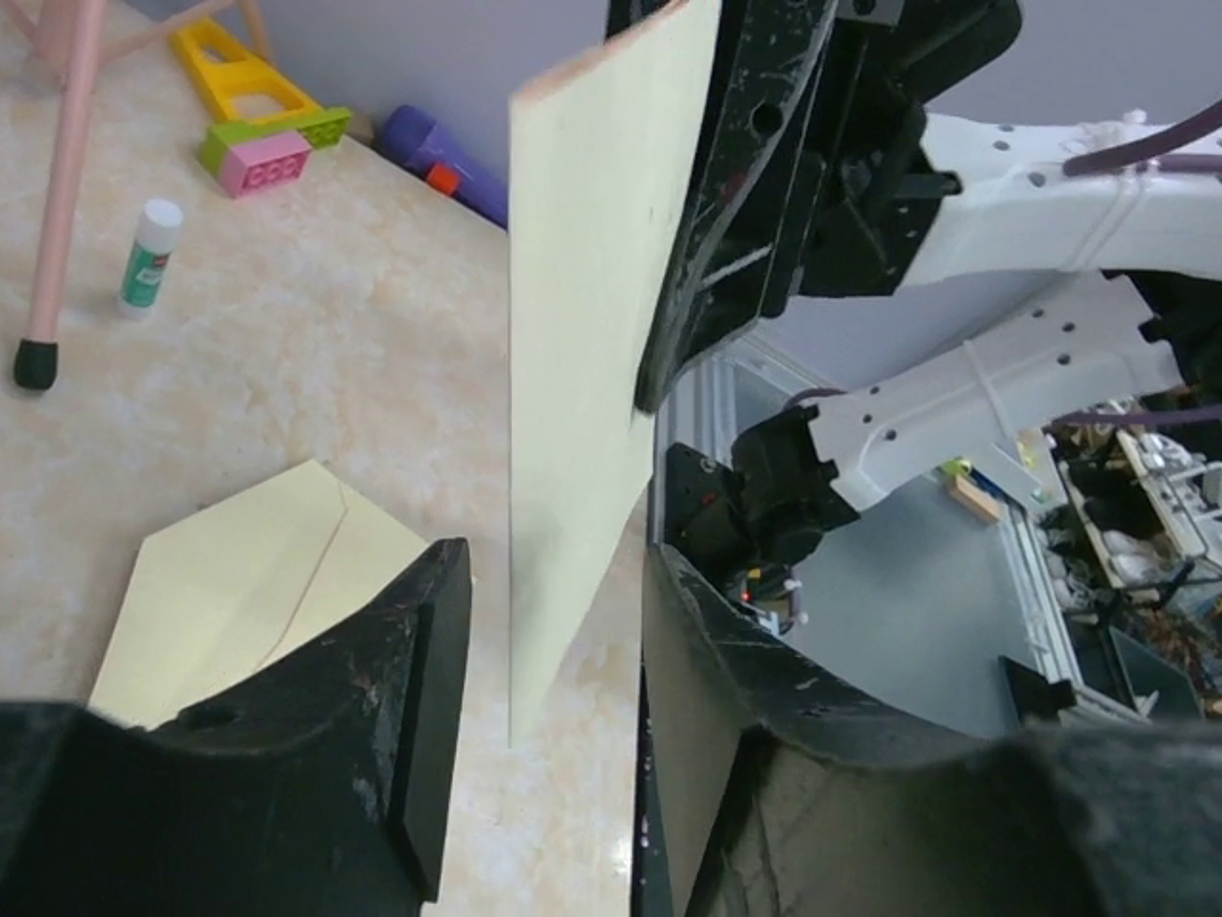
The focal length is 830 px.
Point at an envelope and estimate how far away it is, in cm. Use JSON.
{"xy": [285, 554], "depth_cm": 46.5}
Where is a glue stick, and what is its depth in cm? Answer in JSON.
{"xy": [163, 214], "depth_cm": 43.7}
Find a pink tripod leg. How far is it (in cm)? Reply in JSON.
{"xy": [39, 344], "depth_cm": 42.0}
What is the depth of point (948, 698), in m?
0.747
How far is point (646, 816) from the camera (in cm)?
51.1
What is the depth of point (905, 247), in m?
0.349
